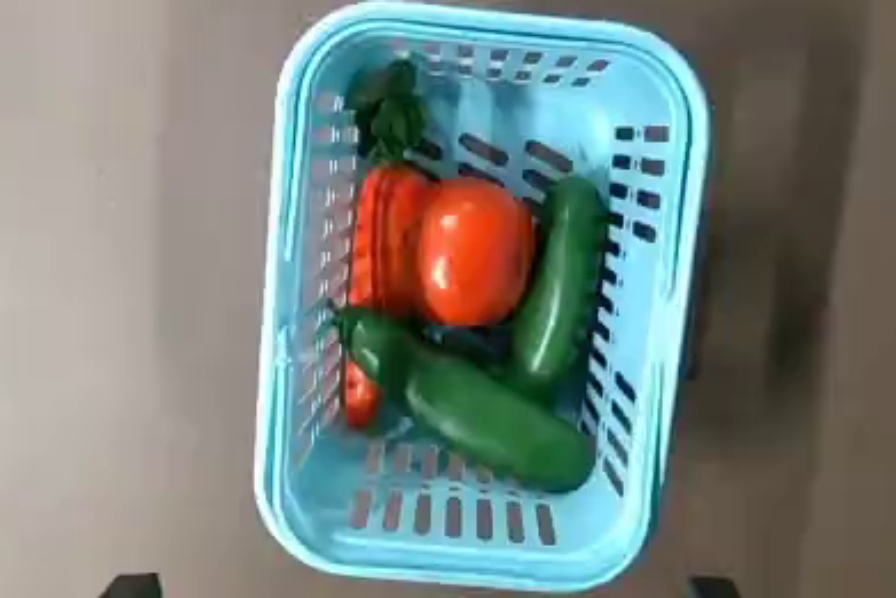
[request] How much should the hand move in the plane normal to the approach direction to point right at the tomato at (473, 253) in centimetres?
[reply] right by 0.4 cm, up by 2.7 cm
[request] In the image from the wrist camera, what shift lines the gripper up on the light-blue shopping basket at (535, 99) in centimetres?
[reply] right by 4.1 cm, up by 11.6 cm
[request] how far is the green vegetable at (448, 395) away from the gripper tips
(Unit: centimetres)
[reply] 35.2 cm
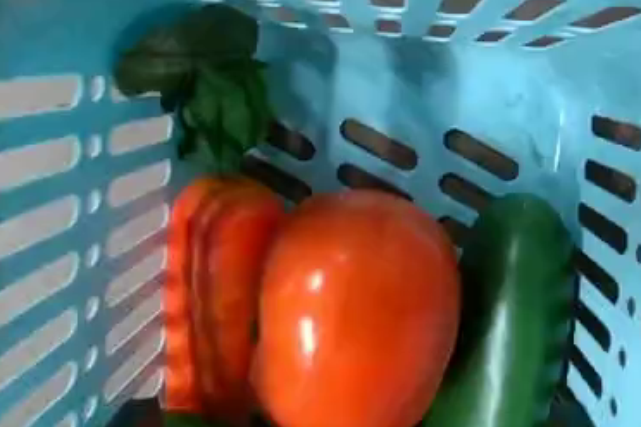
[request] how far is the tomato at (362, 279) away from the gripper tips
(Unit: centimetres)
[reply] 5.8 cm
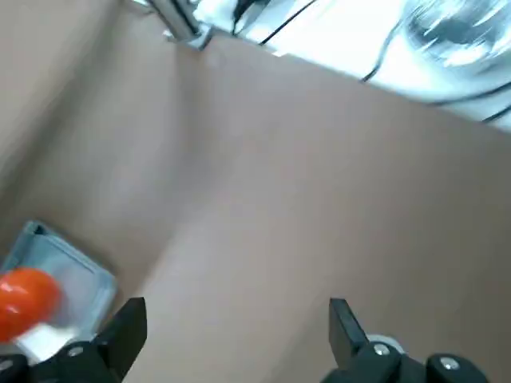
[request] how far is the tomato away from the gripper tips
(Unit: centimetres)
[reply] 34.3 cm
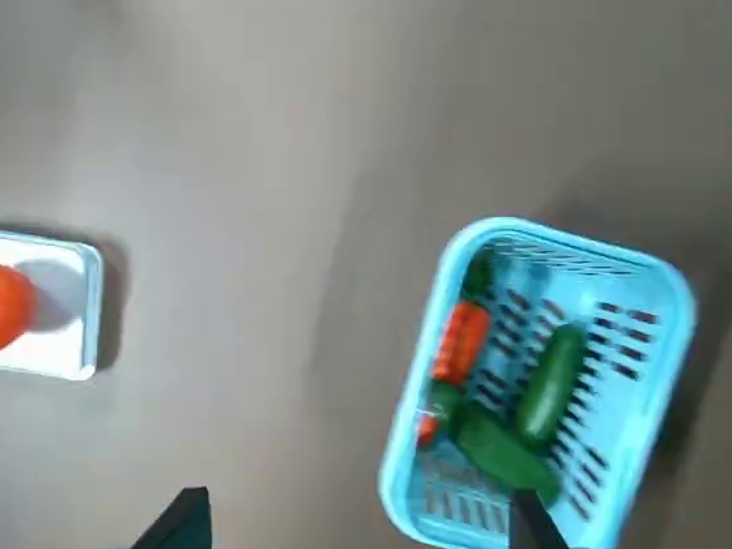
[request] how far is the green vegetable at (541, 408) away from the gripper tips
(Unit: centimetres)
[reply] 39.6 cm
